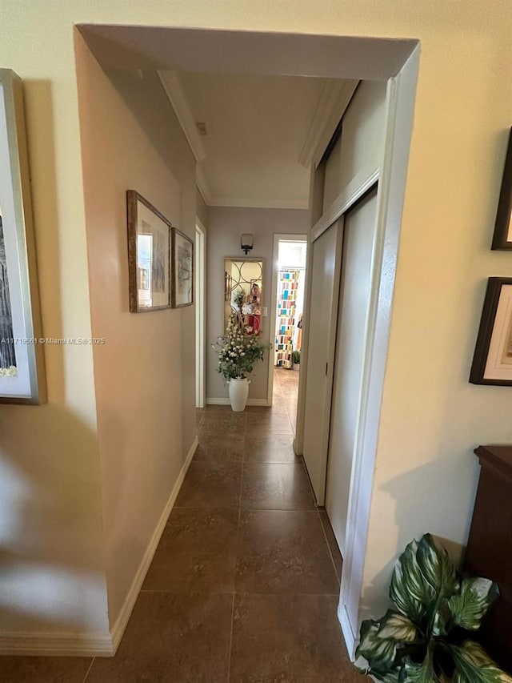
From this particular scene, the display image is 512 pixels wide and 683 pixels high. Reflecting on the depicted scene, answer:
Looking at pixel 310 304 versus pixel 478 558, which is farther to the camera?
pixel 310 304

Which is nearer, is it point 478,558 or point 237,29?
point 237,29

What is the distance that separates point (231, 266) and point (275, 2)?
2.90 metres

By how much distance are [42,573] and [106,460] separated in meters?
0.53

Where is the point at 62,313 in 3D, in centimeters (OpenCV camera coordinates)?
(-63, -9, 97)

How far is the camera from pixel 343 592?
4.34ft

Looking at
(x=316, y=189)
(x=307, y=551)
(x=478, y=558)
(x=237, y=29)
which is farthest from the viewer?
(x=316, y=189)

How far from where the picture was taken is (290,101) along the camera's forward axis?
181cm

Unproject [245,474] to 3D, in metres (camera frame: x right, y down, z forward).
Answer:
(-0.09, 1.07, 2.39)

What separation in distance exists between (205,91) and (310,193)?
100cm

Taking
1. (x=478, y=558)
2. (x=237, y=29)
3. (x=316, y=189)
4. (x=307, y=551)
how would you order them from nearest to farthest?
(x=237, y=29)
(x=478, y=558)
(x=307, y=551)
(x=316, y=189)

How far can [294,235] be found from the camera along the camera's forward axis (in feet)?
11.9

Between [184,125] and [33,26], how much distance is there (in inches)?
50.3

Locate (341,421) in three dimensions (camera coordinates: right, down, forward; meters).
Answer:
(0.49, 0.46, 1.71)

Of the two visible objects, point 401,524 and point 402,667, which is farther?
point 401,524

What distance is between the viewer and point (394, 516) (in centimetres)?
108

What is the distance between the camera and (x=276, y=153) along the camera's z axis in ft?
8.12

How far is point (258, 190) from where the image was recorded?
3330mm

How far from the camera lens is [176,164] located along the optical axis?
6.20 ft

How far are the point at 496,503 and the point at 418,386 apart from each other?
0.42m

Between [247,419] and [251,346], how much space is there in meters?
0.85

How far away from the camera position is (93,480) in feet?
3.51

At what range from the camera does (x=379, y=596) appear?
3.70 feet
